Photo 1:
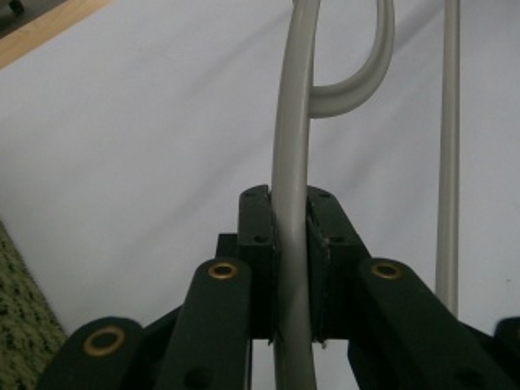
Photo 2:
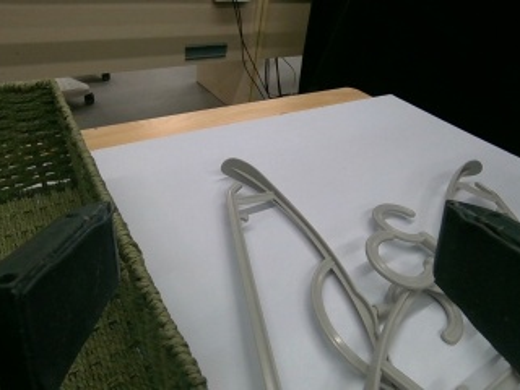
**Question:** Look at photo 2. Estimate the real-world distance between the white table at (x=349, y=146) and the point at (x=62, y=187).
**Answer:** 0.391 m

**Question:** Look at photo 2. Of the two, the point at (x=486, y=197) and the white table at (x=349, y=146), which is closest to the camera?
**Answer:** the point at (x=486, y=197)

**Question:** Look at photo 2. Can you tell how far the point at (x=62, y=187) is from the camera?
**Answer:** 0.351 m

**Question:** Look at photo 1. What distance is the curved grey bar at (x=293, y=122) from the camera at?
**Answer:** 0.096 m

